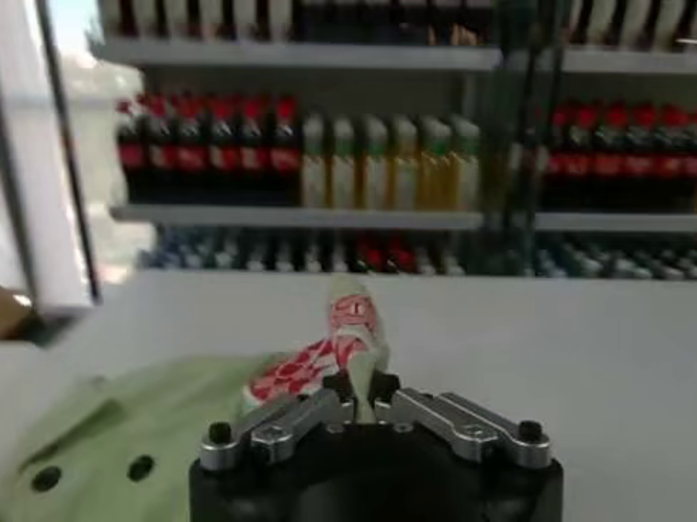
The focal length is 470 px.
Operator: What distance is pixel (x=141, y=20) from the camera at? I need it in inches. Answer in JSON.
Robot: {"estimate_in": 39.2}
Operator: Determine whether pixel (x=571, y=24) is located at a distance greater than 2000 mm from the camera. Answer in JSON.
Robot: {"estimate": false}
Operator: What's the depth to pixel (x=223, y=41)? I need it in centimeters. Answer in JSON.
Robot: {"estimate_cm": 101.0}
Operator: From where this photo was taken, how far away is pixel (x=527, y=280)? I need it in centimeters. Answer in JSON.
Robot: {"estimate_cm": 59.9}
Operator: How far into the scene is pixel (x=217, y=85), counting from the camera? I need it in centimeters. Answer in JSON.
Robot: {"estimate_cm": 131.4}
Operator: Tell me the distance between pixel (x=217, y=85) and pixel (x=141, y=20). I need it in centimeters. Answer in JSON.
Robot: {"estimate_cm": 32.9}
